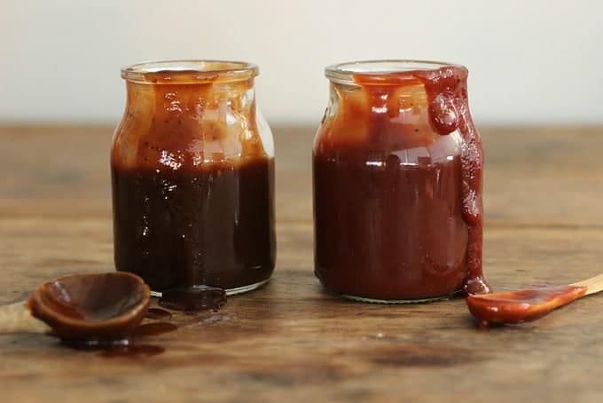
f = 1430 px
* **true length of the glass jar at (398,183):** 3.4 inches
* **estimated depth of the glass jar at (398,183):** 20.1 inches
* **true width of the glass jar at (398,183):** 2.4 inches
* **the jar lip at (381,69) real-world length:** 2.1 inches
* **the wooden spoon at (528,301) to the jar lip at (381,69) straight line:** 4.2 inches
